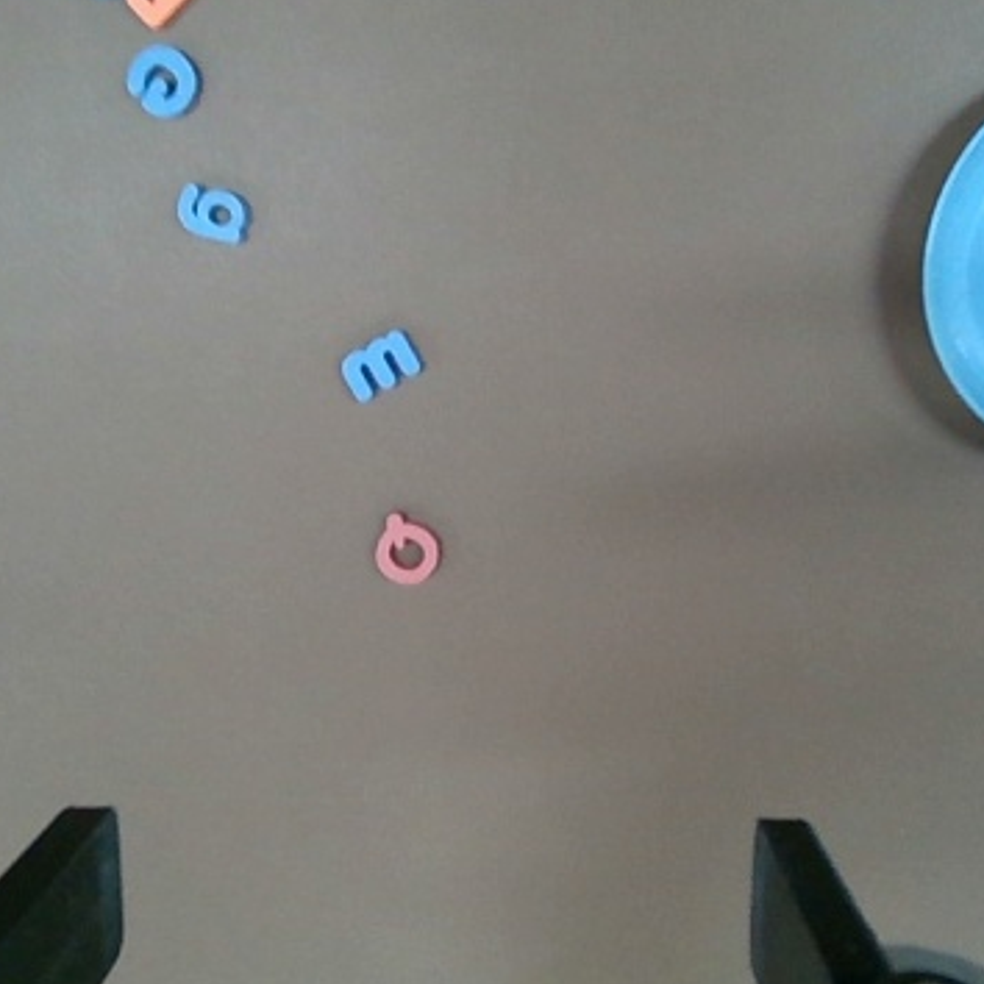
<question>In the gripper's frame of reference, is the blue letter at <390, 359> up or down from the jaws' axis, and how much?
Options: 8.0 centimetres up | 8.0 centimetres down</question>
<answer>8.0 centimetres up</answer>
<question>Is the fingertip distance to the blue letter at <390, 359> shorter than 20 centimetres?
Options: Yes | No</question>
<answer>No</answer>
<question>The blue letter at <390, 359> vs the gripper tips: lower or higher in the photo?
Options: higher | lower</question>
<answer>higher</answer>
